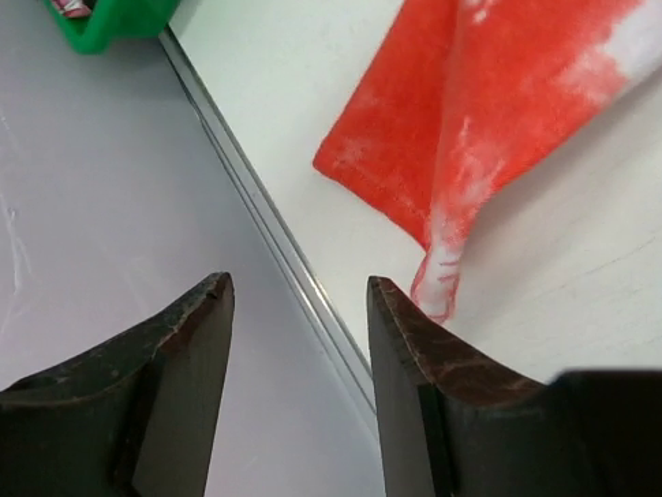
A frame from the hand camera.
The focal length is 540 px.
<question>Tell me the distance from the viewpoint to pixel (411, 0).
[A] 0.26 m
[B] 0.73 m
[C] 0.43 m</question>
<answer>[A]</answer>
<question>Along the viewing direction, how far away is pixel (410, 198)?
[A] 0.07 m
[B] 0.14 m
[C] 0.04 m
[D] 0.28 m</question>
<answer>[D]</answer>
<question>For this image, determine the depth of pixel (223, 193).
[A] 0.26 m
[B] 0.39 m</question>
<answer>[B]</answer>
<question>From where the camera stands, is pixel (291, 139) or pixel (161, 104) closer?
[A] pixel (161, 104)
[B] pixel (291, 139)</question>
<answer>[B]</answer>
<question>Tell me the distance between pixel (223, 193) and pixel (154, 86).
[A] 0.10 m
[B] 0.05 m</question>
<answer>[A]</answer>
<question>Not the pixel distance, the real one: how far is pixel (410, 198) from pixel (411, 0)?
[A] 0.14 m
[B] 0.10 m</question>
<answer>[B]</answer>
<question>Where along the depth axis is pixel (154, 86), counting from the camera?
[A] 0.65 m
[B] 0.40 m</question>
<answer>[B]</answer>
